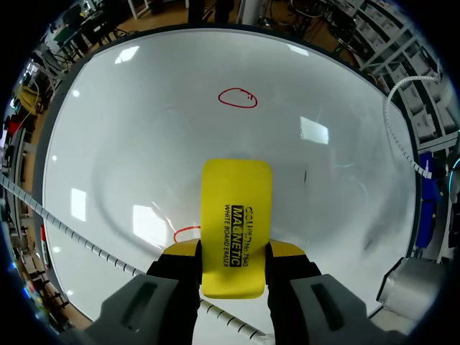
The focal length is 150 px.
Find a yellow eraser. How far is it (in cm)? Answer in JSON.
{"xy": [235, 185], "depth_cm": 9.5}
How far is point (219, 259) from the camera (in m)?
0.087
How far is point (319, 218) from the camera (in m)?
0.141
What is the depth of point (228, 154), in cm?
14.1
